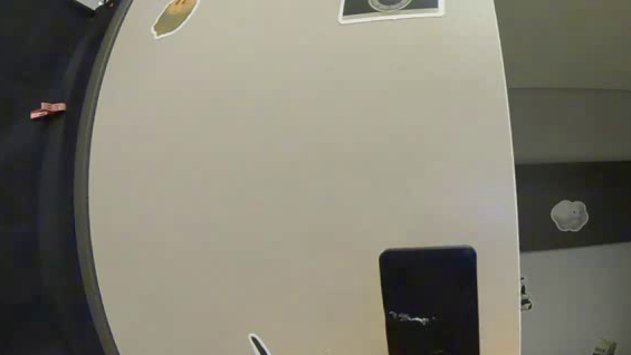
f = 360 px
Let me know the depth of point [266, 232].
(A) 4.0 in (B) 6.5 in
B
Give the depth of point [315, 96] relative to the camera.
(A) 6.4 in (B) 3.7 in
A
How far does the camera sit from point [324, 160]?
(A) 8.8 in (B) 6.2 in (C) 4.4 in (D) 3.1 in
B
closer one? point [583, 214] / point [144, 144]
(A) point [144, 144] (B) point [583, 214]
A
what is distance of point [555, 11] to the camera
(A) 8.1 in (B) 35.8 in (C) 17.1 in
A
